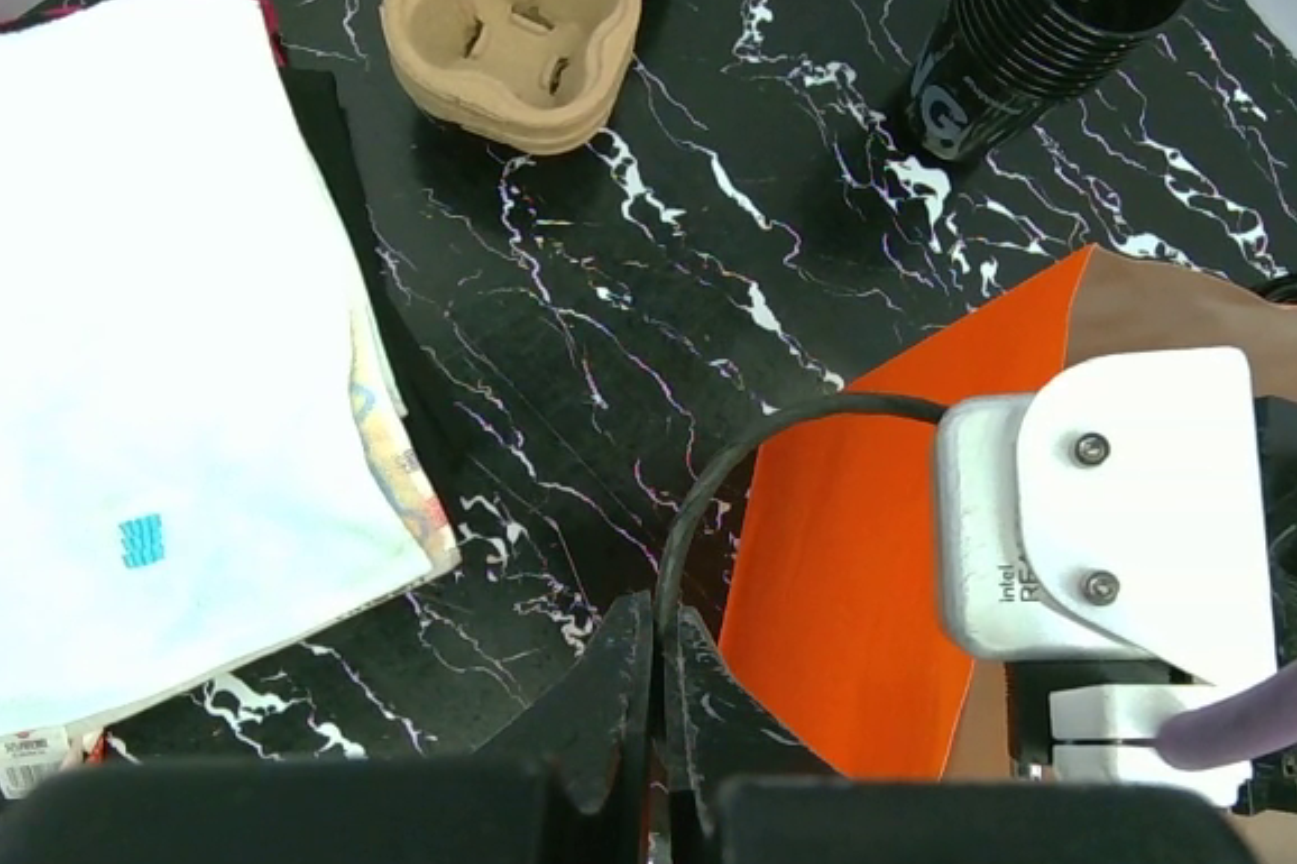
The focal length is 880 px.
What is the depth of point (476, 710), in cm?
42.2
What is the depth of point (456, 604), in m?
0.42
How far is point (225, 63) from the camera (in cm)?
36.3
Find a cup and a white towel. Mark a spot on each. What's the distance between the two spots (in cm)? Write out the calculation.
Cup: at (1024, 41), depth ≈ 37.9 cm
White towel: at (171, 512), depth ≈ 37.4 cm
Difference across the image ≈ 42.3 cm
Depth difference = 37.9 − 37.4 = 0.5 cm
Distance = √(difference across the image² + depth difference²) = √(42.3² + 0.5²) = 42.3 cm
